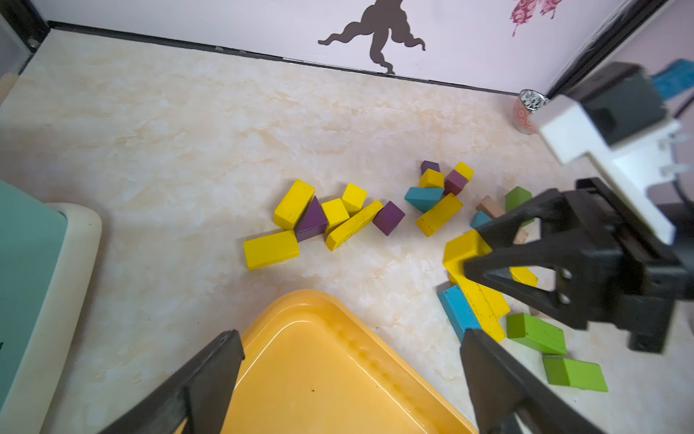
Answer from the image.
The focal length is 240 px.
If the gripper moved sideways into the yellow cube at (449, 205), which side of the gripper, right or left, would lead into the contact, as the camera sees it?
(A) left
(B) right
(B)
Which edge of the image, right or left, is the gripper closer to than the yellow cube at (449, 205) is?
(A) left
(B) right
(A)
